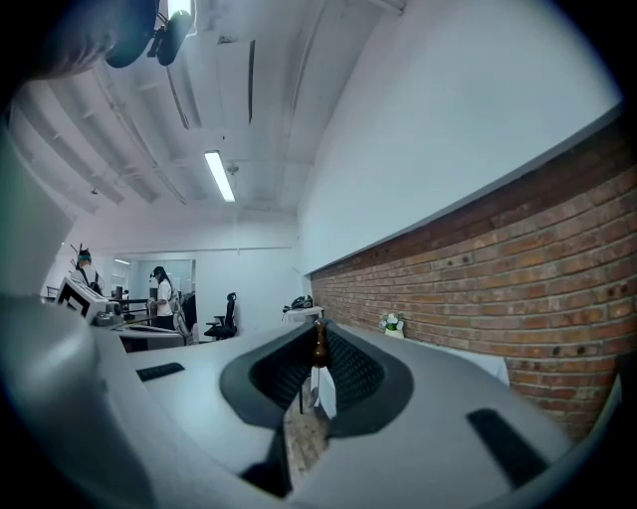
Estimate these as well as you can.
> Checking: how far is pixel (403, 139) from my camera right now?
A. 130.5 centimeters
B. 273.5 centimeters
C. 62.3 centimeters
C
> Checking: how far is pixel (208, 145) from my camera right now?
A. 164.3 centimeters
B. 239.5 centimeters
A
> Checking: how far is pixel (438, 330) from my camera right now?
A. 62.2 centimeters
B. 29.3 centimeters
A
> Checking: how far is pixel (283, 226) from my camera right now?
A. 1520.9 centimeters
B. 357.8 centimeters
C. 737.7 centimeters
B
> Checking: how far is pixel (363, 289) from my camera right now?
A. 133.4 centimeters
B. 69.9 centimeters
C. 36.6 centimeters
A
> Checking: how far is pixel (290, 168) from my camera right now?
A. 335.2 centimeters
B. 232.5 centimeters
B
